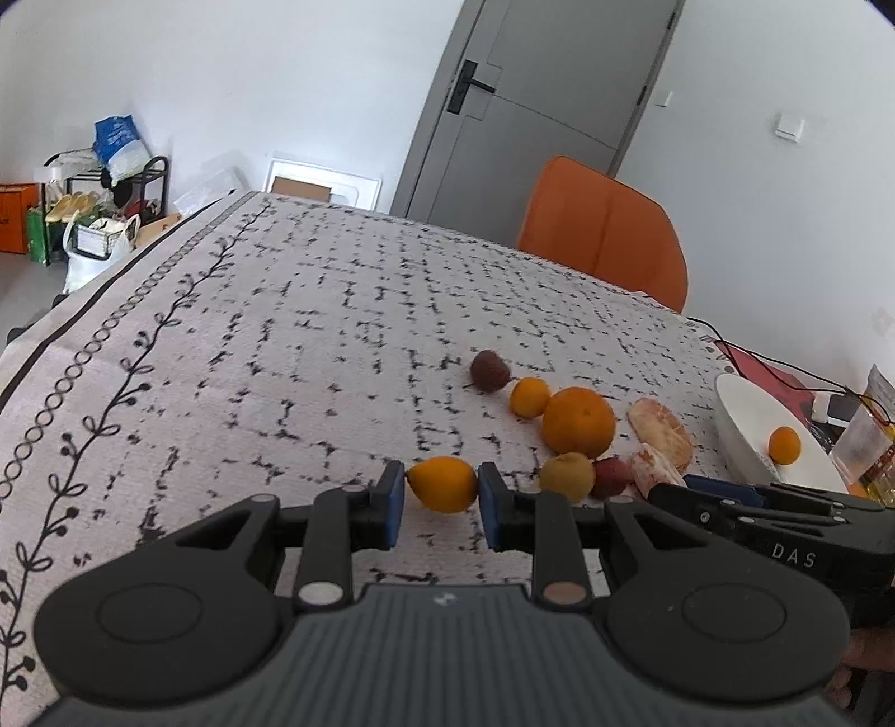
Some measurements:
- Swinging the camera right or left: which one points it more at the small oval orange fruit at 784,445?
A: left
B: right
- B
- Suppose the brown fruit at 489,372 and the small oval orange fruit at 784,445 switched positions. On which side of the small oval orange fruit at 784,445 would the brown fruit at 489,372 then be, right or left?
A: left
B: right
- B
